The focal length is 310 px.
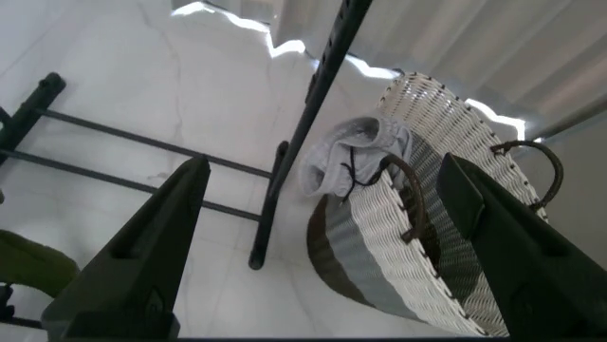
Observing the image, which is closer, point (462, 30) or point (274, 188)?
point (274, 188)

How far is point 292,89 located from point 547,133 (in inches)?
40.18

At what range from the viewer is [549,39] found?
1.01 metres

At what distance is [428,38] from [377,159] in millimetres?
874

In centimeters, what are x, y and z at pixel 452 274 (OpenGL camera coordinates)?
(35.1, -23.7, -71.2)

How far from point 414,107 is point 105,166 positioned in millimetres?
837

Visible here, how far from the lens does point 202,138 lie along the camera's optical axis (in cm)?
97.3

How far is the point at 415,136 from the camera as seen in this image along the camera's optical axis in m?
0.79

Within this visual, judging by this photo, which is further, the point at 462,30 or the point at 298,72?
the point at 298,72

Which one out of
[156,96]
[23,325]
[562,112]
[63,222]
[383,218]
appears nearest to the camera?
[383,218]

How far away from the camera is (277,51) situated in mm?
1221

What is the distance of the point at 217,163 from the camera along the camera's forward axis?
0.94 meters

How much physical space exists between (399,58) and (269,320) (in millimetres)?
1052

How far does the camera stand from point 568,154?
1001 millimetres

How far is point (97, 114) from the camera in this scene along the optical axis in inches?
36.23

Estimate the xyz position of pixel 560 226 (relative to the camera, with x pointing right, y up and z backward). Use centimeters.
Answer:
(81.2, -17.2, -96.2)

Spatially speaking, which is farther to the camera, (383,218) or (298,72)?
(298,72)

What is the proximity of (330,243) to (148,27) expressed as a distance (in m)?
1.01

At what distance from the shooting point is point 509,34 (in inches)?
40.29

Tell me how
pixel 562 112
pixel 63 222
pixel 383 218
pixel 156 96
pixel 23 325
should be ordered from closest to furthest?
pixel 383 218 → pixel 23 325 → pixel 63 222 → pixel 156 96 → pixel 562 112

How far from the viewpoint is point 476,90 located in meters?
1.21

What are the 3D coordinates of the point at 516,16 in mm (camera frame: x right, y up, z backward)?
(686, 495, -977)

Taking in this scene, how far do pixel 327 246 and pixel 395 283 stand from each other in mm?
212
